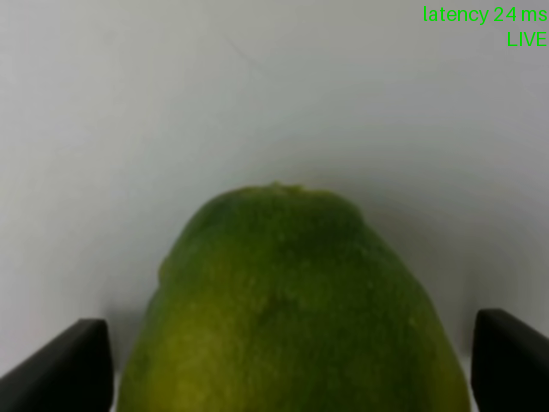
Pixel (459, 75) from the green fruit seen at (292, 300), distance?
71 millimeters
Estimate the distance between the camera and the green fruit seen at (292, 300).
81 millimeters
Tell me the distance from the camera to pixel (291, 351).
77 millimeters
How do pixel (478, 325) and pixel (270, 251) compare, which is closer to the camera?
Pixel (270, 251)
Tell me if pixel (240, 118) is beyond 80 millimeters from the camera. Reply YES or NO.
YES
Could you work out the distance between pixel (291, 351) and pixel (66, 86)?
80 millimeters
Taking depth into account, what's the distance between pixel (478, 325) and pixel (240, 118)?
71 millimeters
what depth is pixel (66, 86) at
118 millimeters
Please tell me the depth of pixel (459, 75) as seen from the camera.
119 millimeters
